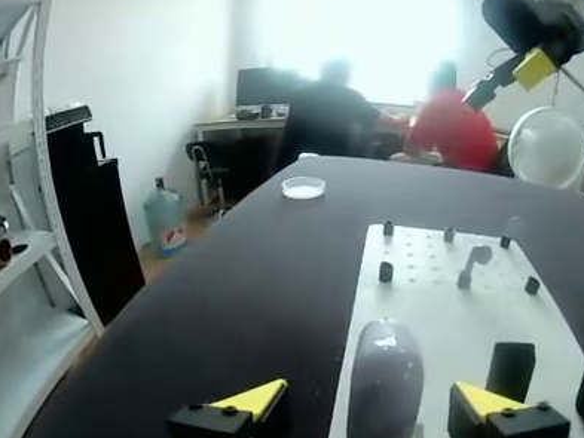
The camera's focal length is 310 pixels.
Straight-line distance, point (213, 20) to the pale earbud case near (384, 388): 2.934 meters.
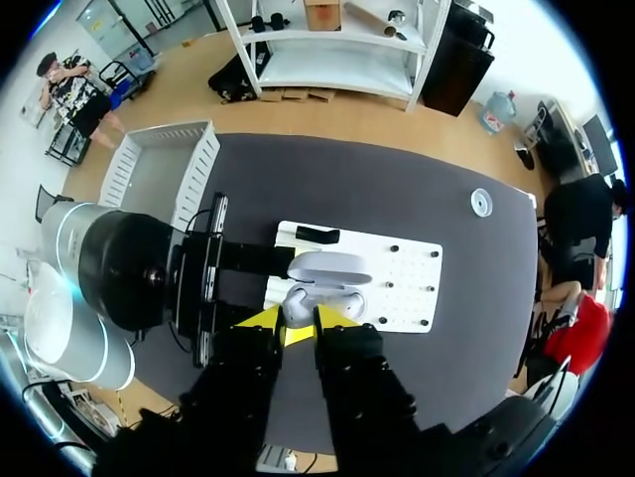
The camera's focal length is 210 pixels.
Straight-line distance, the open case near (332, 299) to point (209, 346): 0.104 meters.
